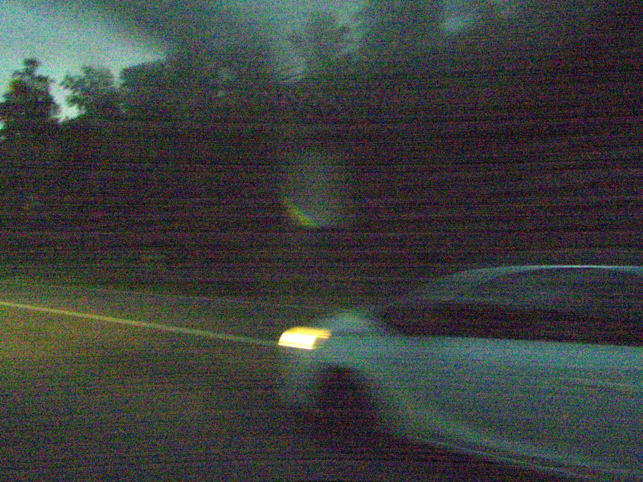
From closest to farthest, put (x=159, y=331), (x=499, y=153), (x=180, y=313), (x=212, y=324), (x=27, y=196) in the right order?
(x=159, y=331) → (x=212, y=324) → (x=180, y=313) → (x=499, y=153) → (x=27, y=196)

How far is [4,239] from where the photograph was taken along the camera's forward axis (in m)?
33.0

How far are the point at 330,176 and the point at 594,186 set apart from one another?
8.10m

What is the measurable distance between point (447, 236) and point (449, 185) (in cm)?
179

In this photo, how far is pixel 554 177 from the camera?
12.1 meters

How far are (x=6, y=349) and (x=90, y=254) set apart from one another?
21.2 meters

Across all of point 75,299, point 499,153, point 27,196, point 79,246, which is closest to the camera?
point 75,299

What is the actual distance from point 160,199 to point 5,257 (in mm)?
14018

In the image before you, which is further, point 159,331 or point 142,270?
point 142,270

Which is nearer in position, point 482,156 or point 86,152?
point 482,156

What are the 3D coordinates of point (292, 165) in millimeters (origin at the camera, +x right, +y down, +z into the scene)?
(-893, -2240, 12176)

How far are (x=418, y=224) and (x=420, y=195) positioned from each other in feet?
3.39

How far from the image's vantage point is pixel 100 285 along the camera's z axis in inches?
651

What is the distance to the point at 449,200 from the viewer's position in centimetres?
1402

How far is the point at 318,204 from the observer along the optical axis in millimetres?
12989

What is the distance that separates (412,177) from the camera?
47.3ft

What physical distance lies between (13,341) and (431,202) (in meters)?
12.4

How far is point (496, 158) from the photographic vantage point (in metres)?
13.0

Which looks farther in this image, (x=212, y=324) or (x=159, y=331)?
(x=212, y=324)

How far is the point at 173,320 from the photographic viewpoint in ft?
27.4

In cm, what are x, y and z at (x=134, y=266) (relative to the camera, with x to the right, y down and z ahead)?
(-873, 116, 1834)

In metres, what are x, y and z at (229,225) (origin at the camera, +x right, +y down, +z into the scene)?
(-4.47, -0.74, 19.18)

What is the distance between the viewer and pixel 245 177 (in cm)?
1895
